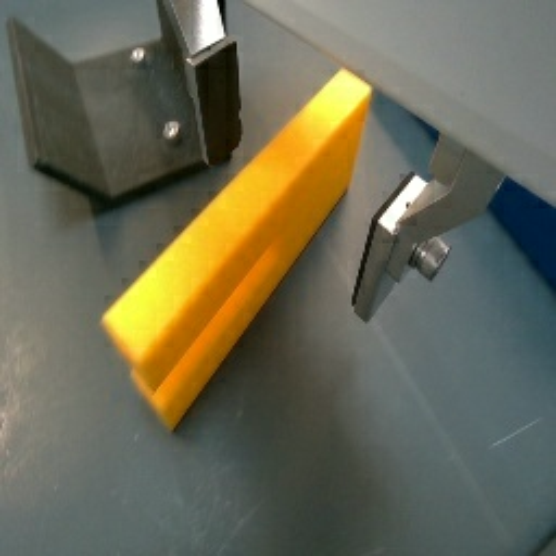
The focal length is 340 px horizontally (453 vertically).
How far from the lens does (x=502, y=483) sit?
141mm

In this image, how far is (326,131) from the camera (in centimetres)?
15.5

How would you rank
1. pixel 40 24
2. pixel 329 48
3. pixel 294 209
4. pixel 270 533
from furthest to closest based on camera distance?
pixel 40 24, pixel 294 209, pixel 270 533, pixel 329 48

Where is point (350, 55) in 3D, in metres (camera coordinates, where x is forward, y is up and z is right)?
(0.073, 0.036, 0.017)

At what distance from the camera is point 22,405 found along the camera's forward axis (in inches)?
5.76

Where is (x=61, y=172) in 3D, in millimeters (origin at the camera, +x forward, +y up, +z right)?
(170, 40, -106)

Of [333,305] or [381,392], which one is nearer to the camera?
[381,392]

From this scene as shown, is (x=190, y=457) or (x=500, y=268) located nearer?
(x=190, y=457)

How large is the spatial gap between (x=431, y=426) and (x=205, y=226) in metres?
0.118

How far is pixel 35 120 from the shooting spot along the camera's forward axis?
0.578ft

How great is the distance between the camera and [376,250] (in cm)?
11.2

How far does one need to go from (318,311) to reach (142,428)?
0.301ft

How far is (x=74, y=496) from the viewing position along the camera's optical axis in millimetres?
132

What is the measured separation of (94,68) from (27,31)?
0.041 metres

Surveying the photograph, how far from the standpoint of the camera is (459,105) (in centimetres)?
6.1

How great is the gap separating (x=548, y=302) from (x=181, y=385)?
0.193 m

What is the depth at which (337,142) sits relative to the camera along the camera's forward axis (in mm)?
163

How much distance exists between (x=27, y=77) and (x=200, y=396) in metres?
0.173

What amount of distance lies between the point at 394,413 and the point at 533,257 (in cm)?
11.7

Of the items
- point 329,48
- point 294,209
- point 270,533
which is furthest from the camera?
point 294,209

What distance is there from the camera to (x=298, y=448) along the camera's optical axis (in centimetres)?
14.4

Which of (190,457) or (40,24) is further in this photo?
(40,24)

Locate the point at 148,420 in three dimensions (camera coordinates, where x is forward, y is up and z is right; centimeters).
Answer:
(14.6, -4.6, -5.3)
